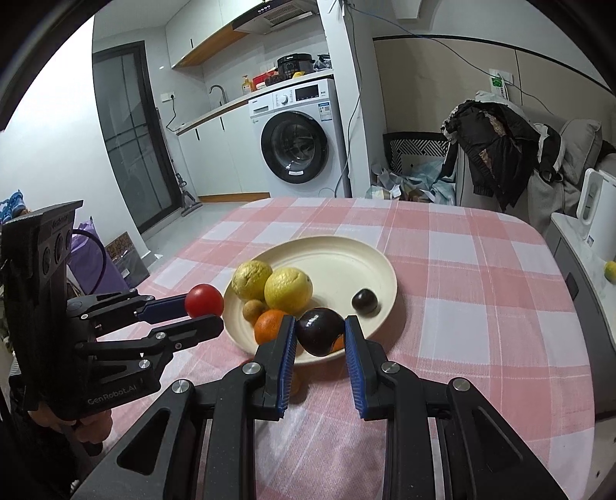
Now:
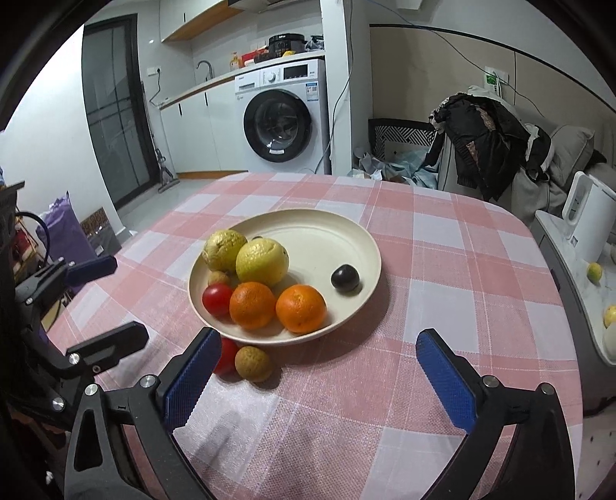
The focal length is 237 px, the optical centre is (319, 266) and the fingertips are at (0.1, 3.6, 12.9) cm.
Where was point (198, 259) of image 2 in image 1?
[228, 288]
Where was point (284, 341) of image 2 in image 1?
[310, 361]
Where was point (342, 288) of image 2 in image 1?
[362, 310]
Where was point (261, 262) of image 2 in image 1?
[288, 290]
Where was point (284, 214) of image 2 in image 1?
[306, 241]
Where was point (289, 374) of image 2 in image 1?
[315, 390]
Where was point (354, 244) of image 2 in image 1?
[371, 267]
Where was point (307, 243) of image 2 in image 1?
[329, 268]
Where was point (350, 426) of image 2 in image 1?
[369, 434]
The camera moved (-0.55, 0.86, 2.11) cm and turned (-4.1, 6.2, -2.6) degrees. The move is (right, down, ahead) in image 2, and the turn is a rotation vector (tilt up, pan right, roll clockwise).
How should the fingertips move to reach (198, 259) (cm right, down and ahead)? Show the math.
Match in image 1: (228, 288)
Lens distortion: small
With the camera's turn undone = (228, 288) rotated by (4.1, -6.2, 2.6) degrees = (197, 267)
Parallax in y = 267 - 259 = 8 px, too small to triangulate
Depth by eye ≈ 24.0 cm
Right of the camera ≈ -13.5 cm
Down from the camera ≈ -0.8 cm
Offset = (right, down, depth) - fingertips = (-13.5, -0.8, 24.0) - (0.1, 3.6, 12.9) = (-13.6, -4.4, 11.1) cm
Would the fingertips close on that exact spot? no
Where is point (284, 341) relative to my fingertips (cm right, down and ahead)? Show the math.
Match in image 1: (310, 361)
Lens distortion: small
With the camera's turn undone = (310, 361) rotated by (4.1, -6.2, 2.6) degrees = (281, 342)
Parallax in x = 281 - 284 = -3 px, too small to triangulate
Depth by eye ≈ 16.0 cm
Right of the camera ≈ -2.5 cm
Down from the camera ≈ 5.3 cm
Offset = (right, down, depth) - fingertips = (-2.5, 5.3, 16.0) - (0.1, 3.6, 12.9) = (-2.6, 1.7, 3.1) cm
Would the fingertips close on that exact spot? no
